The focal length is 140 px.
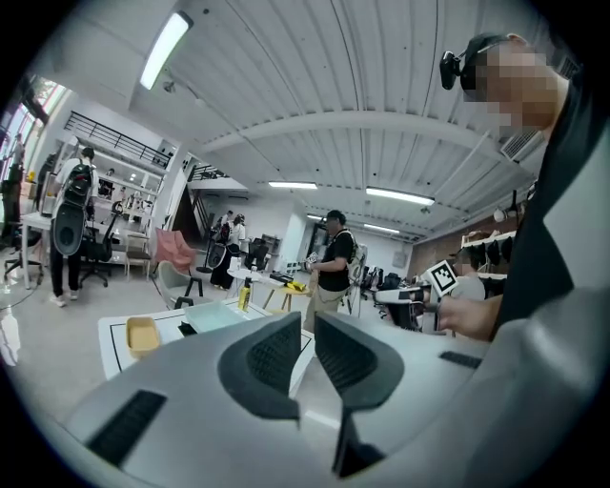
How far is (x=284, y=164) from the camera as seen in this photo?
300.1 cm

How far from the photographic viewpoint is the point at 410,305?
0.272m

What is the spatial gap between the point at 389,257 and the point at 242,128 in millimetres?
5496

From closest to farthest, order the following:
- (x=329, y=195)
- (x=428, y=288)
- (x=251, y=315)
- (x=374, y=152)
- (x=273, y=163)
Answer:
(x=428, y=288) < (x=251, y=315) < (x=374, y=152) < (x=273, y=163) < (x=329, y=195)

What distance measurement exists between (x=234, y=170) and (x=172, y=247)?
8.819ft

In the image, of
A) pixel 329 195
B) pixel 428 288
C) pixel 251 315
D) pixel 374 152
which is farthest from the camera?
pixel 329 195

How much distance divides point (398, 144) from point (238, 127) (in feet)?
8.397

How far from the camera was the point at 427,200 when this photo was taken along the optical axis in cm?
201.3

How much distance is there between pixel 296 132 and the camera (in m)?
1.942

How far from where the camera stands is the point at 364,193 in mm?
3316

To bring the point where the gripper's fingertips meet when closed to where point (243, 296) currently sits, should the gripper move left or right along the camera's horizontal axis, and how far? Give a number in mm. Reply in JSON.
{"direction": "left", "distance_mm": 344}

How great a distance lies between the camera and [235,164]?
3366mm

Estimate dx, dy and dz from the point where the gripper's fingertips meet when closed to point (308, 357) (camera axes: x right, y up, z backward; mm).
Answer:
(4, -430, -408)

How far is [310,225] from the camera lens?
17.650ft

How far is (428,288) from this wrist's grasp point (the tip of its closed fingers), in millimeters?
282

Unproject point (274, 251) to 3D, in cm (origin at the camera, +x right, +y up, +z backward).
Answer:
(-106.1, -24.3, -478.4)

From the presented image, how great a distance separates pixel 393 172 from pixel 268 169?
2.829 meters

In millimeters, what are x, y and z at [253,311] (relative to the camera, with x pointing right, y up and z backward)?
(-313, -403, -789)

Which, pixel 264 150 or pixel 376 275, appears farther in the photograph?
pixel 376 275

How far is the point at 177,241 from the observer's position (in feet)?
7.589

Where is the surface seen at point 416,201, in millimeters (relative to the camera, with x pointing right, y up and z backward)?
(2005, 772, -2190)

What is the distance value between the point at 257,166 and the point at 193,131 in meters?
1.691

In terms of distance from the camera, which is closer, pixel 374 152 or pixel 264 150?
pixel 374 152

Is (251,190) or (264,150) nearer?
(264,150)

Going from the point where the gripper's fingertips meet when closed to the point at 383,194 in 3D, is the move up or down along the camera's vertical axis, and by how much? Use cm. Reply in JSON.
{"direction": "up", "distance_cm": 96.2}

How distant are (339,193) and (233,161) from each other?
9.811 feet

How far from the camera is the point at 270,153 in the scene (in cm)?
268.6
